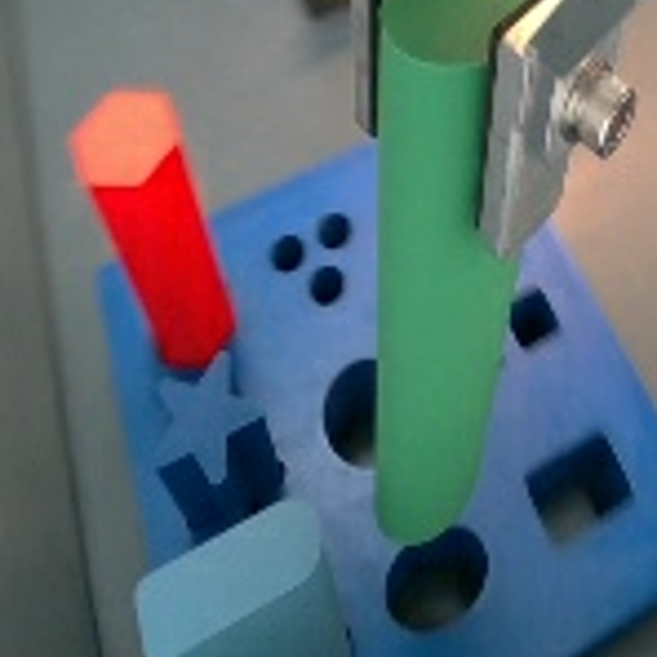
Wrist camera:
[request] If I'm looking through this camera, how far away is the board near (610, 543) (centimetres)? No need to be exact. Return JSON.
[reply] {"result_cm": 29}
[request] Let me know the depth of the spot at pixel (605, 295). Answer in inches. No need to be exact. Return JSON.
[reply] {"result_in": 16}
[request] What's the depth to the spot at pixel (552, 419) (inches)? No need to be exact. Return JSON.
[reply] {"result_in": 13}
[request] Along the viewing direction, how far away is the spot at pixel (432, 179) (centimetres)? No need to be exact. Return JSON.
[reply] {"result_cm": 14}
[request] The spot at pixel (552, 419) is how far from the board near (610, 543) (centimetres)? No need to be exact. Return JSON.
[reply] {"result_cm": 5}
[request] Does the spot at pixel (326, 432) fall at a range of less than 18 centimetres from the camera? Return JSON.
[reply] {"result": false}
